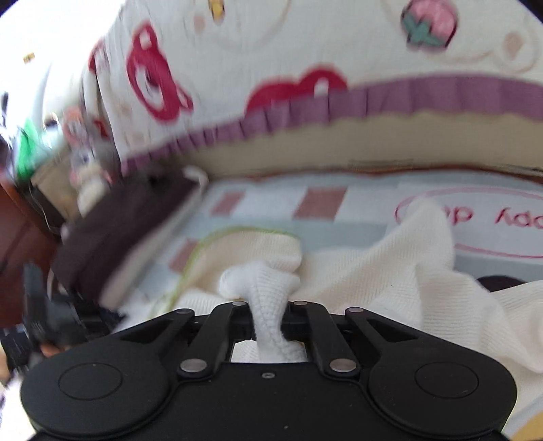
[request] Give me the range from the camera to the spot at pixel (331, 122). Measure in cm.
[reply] 33.0 cm from the camera.
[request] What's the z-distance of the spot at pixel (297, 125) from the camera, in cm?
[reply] 36.3 cm.
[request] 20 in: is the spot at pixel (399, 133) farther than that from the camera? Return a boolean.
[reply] False
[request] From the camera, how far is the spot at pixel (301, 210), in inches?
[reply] The spot at pixel (301, 210) sits about 13.8 in away.
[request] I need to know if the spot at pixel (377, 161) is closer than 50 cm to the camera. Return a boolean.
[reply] True
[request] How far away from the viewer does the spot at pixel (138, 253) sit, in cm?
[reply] 45.3 cm.
